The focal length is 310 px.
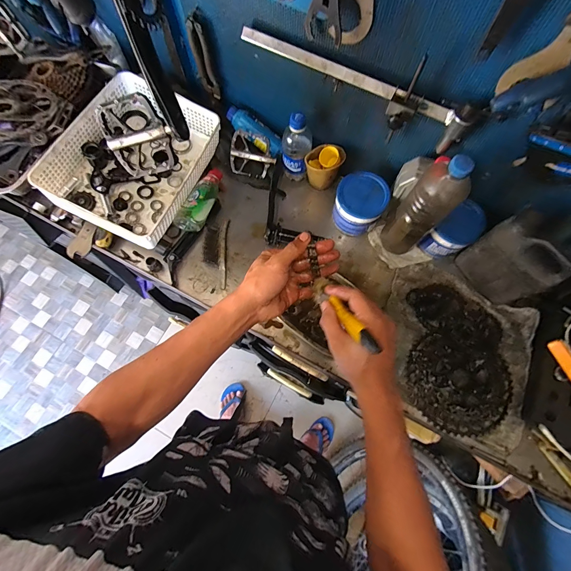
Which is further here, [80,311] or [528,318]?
[80,311]

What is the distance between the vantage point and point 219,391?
53.77 inches

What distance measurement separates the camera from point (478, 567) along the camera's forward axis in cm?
74.3

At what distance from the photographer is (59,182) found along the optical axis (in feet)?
2.09

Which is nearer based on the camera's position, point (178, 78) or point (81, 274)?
point (178, 78)

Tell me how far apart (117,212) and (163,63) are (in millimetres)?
329

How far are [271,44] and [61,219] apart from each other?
1.840 ft

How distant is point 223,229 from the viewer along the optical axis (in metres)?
0.69

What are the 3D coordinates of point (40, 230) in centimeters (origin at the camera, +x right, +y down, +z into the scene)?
(-71.0, -15.9, 90.3)

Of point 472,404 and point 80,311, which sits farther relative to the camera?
point 80,311

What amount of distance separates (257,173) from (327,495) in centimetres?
65.3

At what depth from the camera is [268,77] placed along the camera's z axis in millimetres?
623

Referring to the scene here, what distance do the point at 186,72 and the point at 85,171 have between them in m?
0.31

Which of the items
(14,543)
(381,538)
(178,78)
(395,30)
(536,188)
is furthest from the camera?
(178,78)

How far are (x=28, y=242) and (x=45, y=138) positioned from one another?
1.30 m

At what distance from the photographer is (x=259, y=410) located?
1.36 metres

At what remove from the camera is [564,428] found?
0.51 metres

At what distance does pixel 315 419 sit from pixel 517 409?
892mm

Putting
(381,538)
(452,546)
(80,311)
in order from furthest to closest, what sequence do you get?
(80,311)
(452,546)
(381,538)

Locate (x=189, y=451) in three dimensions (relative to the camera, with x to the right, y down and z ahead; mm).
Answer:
(-112, 193, 363)

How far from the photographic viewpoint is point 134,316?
1.50m

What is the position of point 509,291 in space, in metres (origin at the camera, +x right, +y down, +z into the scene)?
(0.419, 0.011, 0.582)

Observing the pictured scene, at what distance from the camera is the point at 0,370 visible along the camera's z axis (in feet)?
4.66
